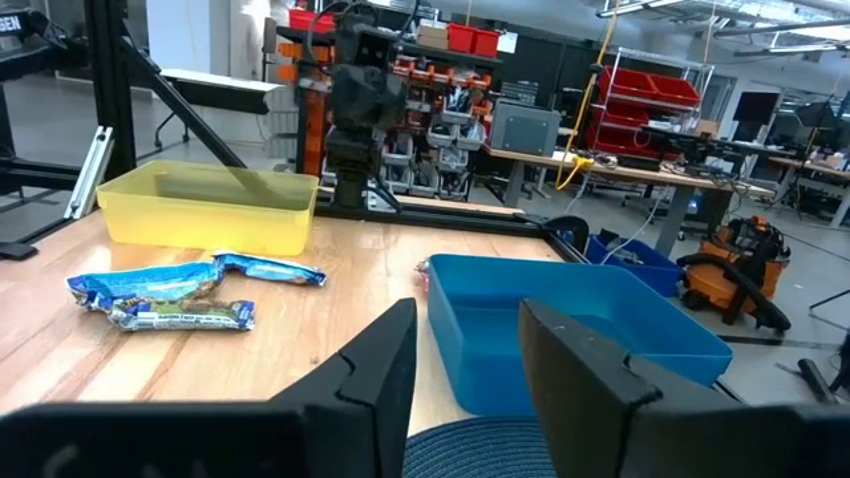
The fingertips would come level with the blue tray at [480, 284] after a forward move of 36.6 centimetres.
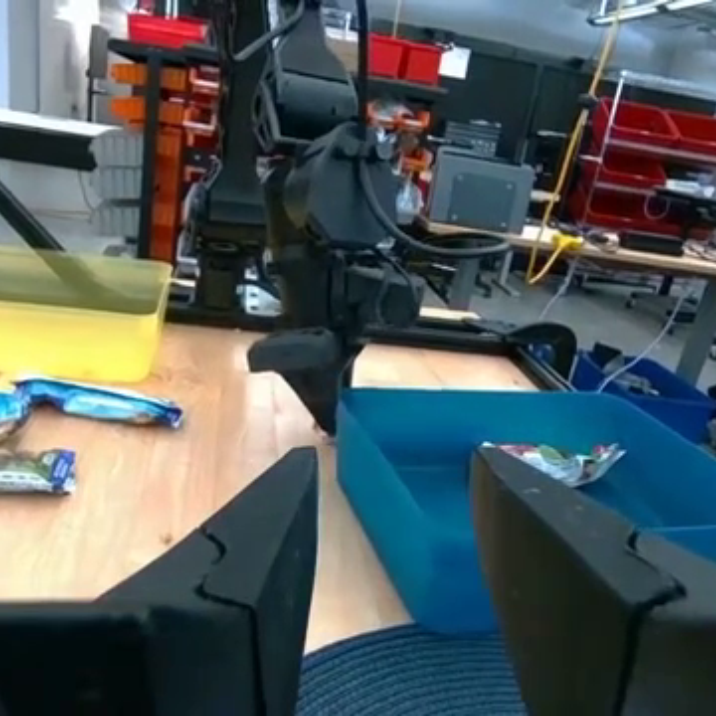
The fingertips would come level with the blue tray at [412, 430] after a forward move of 36.1 centimetres.
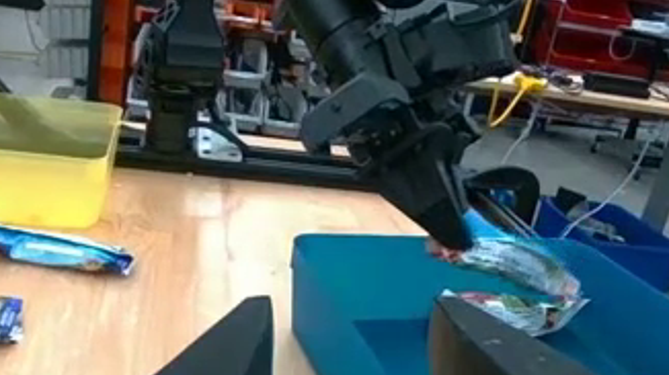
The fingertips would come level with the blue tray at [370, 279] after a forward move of 35.7 centimetres.
